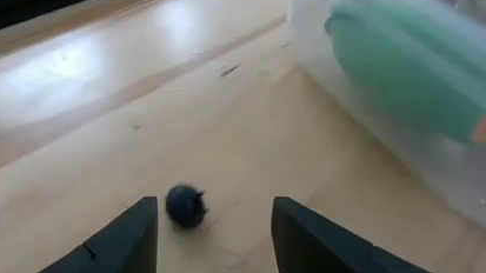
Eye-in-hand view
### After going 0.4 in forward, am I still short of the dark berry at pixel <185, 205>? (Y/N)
Y

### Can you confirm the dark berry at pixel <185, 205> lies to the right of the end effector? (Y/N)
N

